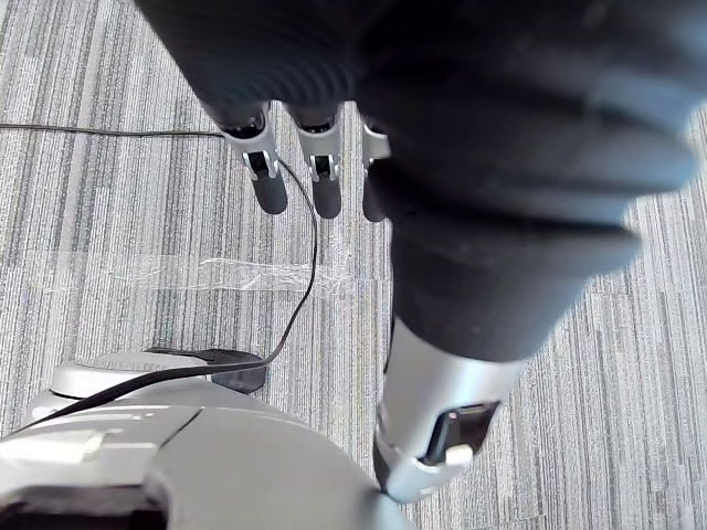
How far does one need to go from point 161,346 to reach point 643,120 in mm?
619

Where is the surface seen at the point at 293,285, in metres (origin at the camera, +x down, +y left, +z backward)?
(0.020, 0.130, -0.608)

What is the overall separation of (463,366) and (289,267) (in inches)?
22.26

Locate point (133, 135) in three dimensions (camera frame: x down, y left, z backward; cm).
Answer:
(-23.2, 38.6, -56.0)

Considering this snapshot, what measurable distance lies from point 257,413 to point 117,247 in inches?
20.27

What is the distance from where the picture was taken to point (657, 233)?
3.005 feet

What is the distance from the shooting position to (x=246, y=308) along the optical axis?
578mm

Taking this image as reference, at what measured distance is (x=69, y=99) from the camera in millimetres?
538

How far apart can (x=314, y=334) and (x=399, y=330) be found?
0.550 m

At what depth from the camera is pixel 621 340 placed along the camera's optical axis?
84.7 cm

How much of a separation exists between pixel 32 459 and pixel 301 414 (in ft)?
1.484

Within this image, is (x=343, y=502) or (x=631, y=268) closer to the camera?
(x=343, y=502)

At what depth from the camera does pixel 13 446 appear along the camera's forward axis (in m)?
0.167

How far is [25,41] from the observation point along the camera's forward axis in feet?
1.723

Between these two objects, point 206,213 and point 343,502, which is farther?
point 206,213

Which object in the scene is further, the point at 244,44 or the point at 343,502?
the point at 343,502

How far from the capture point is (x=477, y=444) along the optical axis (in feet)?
0.380

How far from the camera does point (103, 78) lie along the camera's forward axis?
0.556 meters

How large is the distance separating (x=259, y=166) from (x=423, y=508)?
27.12 inches

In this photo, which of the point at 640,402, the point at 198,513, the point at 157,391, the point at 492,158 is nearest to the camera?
the point at 492,158

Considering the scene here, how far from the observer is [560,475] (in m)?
0.737

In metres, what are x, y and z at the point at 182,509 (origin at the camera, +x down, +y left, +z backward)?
(0.064, 0.049, -0.091)

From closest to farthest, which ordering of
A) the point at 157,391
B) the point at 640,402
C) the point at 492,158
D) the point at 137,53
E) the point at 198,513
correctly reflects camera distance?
the point at 492,158, the point at 198,513, the point at 157,391, the point at 137,53, the point at 640,402
